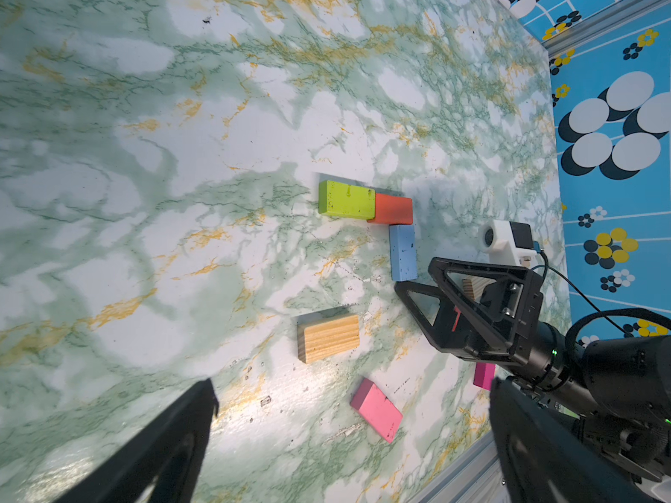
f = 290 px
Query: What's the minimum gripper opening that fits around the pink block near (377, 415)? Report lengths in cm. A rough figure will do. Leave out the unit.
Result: 3
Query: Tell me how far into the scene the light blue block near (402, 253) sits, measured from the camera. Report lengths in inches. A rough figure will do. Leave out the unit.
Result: 13
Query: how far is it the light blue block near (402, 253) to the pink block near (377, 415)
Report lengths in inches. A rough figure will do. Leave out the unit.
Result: 6
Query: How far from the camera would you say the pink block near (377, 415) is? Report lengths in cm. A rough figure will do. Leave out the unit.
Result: 29
